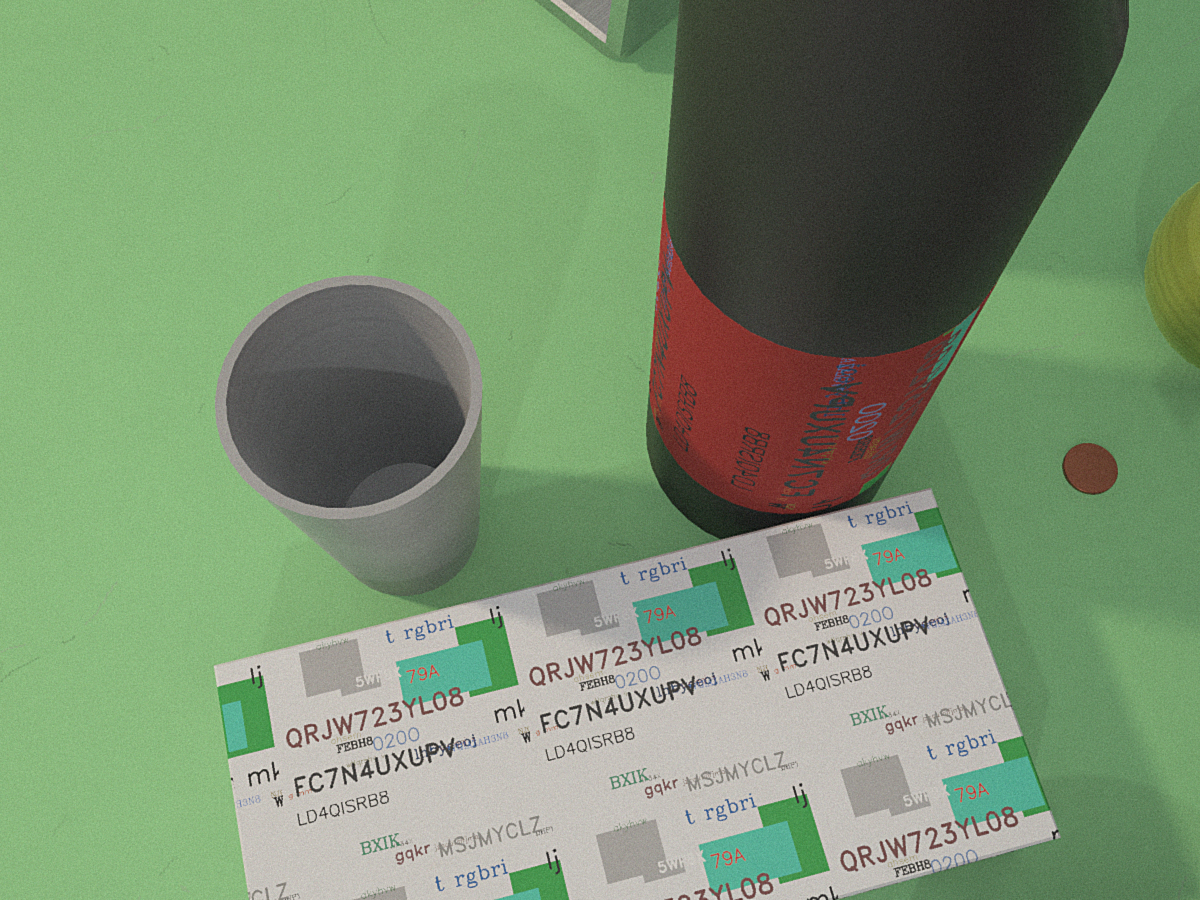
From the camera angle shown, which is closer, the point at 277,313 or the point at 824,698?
the point at 277,313

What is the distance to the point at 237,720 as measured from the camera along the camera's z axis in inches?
15.54

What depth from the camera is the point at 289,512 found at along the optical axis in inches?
13.75

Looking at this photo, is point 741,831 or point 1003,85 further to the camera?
point 741,831

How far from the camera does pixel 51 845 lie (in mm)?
424

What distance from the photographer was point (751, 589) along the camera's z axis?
0.409 m

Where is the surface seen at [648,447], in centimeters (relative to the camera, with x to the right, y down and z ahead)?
(1.7, -0.1, 46.9)

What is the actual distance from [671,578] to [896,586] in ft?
0.229

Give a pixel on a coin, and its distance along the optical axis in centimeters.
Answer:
(1090, 468), 46.9 centimeters

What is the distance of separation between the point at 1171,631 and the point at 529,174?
0.288 m

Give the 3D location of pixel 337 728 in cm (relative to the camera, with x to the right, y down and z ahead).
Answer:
(-7.8, 8.3, 39.4)

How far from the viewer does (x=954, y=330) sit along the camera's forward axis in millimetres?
321

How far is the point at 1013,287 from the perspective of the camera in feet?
1.634

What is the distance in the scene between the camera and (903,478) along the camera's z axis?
18.50 inches

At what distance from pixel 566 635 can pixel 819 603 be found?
3.10 inches

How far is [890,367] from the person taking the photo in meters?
0.324

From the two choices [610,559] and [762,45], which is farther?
[610,559]

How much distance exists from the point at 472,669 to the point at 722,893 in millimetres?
98
